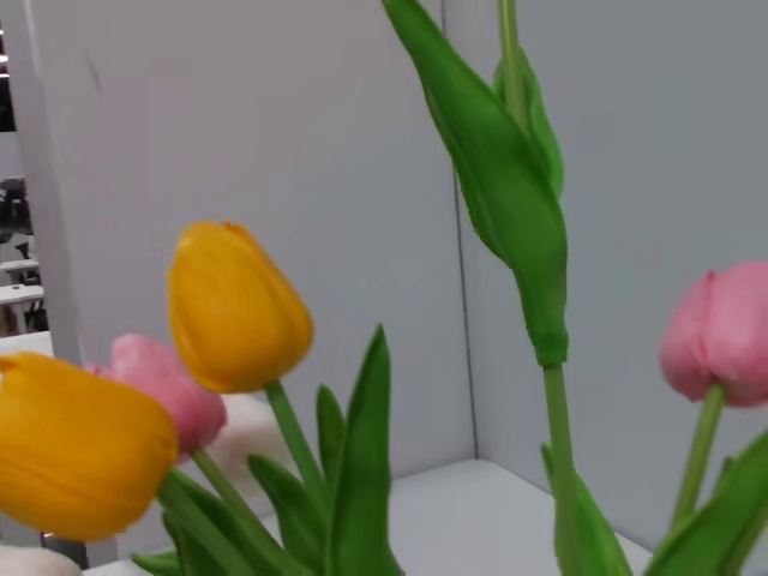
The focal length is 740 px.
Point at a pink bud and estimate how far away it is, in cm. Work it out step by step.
Pixel: (145, 365)
Opposite edges: (113, 344), (214, 436)
Size in pixels = √((214 - 113)² + (436 - 344)²) = 137 px
Physical size ≈ 4.3 cm
Depth = focal length × physical size / size in pixels = 740 × 4.3 / 137 = 23.2 cm
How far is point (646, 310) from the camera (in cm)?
60.3
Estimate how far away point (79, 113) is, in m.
0.649
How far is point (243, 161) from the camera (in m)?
0.708
